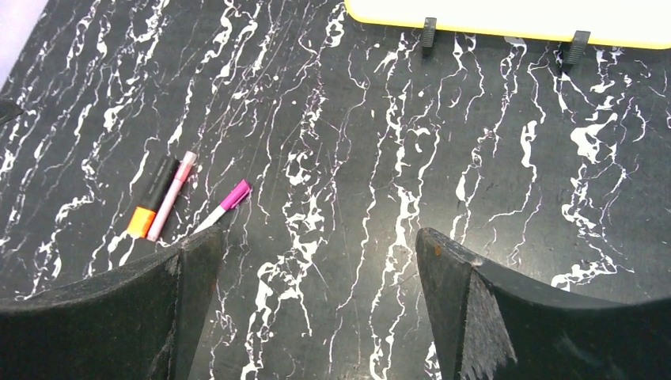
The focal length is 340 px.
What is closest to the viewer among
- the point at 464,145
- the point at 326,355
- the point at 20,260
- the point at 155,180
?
the point at 326,355

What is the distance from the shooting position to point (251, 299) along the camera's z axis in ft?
1.225

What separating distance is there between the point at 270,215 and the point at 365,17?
0.855 feet

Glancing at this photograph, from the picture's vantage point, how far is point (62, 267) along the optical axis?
0.444 meters

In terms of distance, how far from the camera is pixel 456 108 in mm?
381

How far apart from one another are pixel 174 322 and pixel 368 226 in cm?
27.6

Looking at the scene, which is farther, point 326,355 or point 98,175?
point 98,175

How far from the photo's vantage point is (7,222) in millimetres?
489

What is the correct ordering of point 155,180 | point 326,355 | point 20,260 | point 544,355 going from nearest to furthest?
1. point 544,355
2. point 326,355
3. point 155,180
4. point 20,260

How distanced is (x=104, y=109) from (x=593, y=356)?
61.4 centimetres

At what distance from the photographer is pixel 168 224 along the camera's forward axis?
0.425m

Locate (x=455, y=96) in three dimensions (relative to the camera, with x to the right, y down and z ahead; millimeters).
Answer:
(135, -110, 386)

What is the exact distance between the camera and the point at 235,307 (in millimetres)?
375

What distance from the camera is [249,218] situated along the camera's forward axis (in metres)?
0.401

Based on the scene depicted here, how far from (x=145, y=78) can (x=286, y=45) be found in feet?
0.733

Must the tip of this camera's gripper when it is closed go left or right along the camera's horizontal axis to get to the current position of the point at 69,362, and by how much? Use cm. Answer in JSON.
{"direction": "left", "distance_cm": 4.2}

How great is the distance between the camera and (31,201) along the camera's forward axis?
490 millimetres

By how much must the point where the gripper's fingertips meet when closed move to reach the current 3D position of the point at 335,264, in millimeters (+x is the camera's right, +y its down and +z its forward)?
(7, 57, 214)

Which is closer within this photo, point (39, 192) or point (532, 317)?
point (532, 317)

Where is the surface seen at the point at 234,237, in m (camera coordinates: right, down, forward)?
(-0.118, 0.051, 0.399)

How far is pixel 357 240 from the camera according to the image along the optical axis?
36.5cm

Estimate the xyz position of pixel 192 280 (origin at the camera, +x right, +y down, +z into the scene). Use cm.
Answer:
(-4.9, 3.0, 11.7)

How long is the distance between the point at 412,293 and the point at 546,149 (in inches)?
7.86

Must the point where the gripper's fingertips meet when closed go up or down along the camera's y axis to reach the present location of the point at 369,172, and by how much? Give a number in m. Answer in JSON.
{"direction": "up", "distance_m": 0.041}

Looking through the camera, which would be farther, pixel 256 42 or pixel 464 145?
pixel 256 42

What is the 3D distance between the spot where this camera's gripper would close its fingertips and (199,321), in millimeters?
57

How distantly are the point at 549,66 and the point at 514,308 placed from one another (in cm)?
39.5
